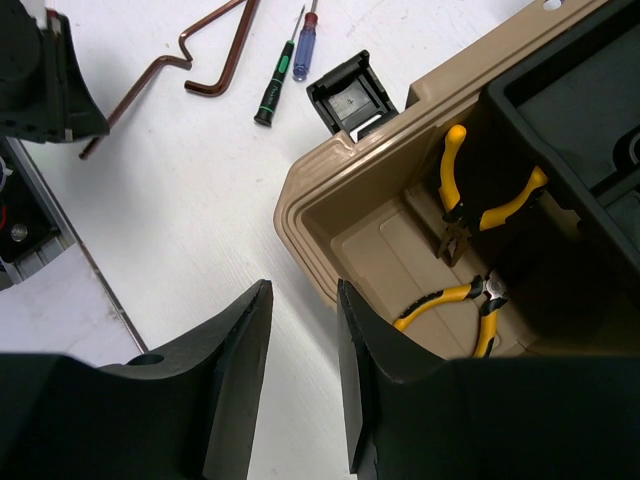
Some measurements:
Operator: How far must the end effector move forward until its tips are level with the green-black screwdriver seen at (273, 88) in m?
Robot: ~0.317 m
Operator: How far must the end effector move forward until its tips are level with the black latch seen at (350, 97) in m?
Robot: ~0.188 m
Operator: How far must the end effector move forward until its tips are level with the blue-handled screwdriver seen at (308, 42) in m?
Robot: ~0.360 m
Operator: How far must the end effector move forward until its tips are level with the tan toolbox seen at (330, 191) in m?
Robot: ~0.105 m
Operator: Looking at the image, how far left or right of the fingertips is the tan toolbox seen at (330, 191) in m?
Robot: right: 0.012 m
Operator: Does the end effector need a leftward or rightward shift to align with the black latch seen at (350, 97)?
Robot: right
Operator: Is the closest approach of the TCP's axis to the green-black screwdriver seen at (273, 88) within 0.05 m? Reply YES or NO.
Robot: NO
